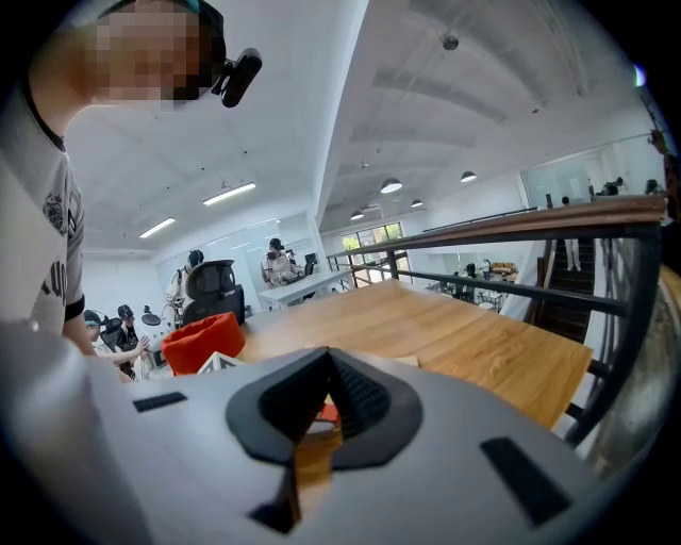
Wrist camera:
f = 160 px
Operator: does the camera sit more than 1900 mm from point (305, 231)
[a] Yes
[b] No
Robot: [a]
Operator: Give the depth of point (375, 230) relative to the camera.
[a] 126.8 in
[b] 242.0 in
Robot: [b]
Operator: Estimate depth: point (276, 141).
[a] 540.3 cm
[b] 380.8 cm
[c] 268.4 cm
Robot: [c]
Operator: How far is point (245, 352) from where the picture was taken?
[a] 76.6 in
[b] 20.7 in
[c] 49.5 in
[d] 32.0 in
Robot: [b]
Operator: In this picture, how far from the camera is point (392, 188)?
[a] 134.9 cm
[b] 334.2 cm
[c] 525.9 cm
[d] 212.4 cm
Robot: [b]
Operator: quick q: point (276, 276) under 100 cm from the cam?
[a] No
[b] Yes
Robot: [a]
